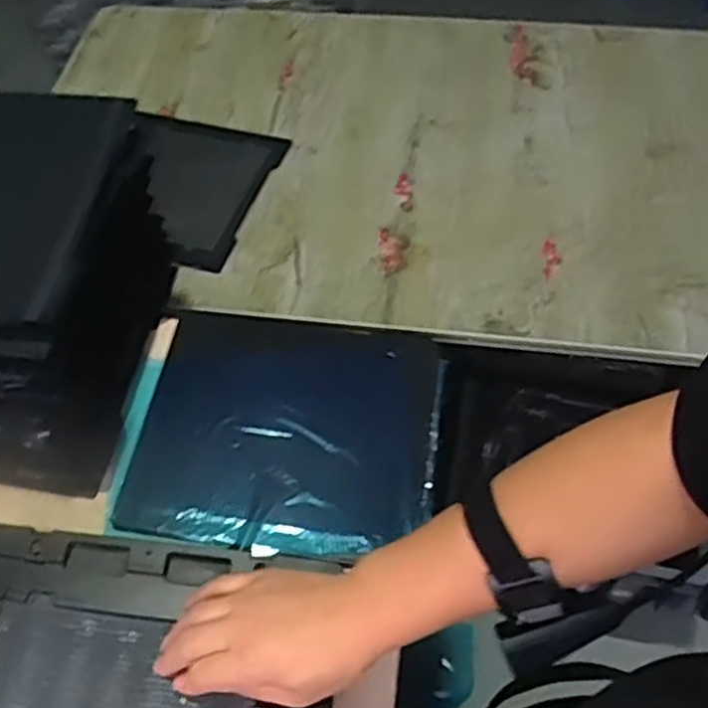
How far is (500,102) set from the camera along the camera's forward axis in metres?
1.026

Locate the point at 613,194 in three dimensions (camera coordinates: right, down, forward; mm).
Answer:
(296, -179, 934)

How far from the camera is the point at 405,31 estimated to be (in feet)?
3.505

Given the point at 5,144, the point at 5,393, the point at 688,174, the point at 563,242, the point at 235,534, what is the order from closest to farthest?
1. the point at 5,393
2. the point at 235,534
3. the point at 5,144
4. the point at 563,242
5. the point at 688,174

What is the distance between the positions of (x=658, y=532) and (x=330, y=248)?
538mm

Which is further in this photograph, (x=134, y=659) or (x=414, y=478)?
(x=414, y=478)

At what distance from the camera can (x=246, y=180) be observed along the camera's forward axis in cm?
92.0

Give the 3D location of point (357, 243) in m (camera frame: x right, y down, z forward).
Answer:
(0.000, -0.120, 0.867)

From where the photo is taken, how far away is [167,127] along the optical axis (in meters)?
0.957

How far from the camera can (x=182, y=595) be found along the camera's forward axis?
489mm

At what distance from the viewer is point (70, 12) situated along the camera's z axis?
3.901 feet

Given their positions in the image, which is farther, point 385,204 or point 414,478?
point 385,204

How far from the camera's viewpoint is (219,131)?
3.235 ft

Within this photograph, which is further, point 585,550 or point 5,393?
point 5,393

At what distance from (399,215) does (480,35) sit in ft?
1.273

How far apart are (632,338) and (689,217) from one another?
23.1cm

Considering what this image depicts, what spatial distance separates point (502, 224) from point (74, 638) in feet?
2.114

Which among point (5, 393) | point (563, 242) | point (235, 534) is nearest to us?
point (5, 393)

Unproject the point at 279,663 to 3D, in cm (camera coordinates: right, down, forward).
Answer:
(-4.3, 17.8, 41.6)

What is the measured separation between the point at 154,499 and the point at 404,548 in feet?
0.827

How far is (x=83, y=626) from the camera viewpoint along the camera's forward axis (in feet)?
1.552

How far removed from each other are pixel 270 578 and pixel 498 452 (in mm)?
958

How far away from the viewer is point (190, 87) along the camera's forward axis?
1.050 metres
